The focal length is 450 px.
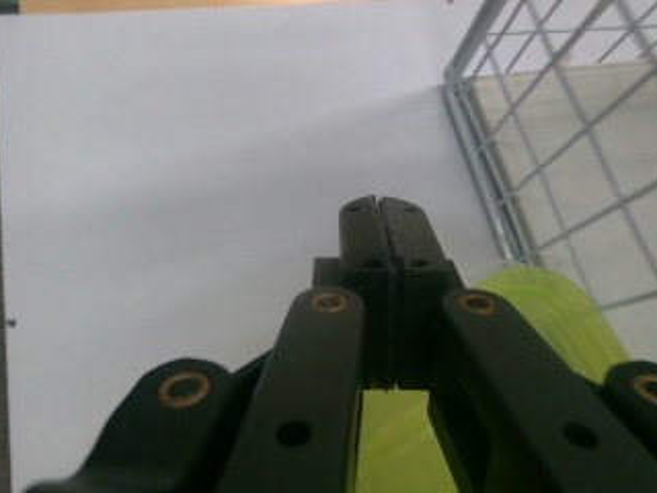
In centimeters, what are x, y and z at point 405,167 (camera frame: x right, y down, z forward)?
(3.2, -3.3, 18.4)

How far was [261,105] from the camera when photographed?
18.2cm

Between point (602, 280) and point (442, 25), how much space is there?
0.457 ft

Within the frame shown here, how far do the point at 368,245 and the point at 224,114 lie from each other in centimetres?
11.1

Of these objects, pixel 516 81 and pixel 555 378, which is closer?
pixel 555 378

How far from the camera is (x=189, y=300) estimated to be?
15.3 cm

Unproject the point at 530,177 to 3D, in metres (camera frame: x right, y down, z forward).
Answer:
(0.075, -0.025, 0.161)

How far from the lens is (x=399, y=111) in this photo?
19.2 centimetres

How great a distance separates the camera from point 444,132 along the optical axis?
193 millimetres

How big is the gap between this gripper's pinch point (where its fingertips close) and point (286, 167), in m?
0.077

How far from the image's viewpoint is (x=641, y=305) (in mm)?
164

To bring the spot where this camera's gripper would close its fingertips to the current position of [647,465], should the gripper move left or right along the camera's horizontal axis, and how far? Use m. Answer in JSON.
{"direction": "right", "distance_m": 0.025}

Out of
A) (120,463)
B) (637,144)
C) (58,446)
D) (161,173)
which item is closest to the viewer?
(120,463)

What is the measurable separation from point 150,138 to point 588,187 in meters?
0.174

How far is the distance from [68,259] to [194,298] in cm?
4.3

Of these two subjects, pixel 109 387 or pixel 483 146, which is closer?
pixel 109 387

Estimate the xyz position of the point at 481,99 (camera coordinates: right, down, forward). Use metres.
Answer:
(0.067, -0.064, 0.190)

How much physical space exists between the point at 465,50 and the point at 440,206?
6.6 cm

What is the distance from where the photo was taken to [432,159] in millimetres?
187

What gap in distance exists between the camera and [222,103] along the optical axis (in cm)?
18.0

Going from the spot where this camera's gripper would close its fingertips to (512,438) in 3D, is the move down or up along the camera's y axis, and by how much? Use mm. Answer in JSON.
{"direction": "down", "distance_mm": 28}

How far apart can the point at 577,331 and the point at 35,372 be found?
172 millimetres

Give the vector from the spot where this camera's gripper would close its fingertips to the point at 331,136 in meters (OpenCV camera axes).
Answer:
(-0.008, -0.040, 0.075)

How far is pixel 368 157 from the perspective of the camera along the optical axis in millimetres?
182

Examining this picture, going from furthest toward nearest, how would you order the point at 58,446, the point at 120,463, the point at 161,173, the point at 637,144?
the point at 637,144, the point at 161,173, the point at 58,446, the point at 120,463

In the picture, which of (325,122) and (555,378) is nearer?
(555,378)

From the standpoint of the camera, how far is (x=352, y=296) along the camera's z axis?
0.261ft
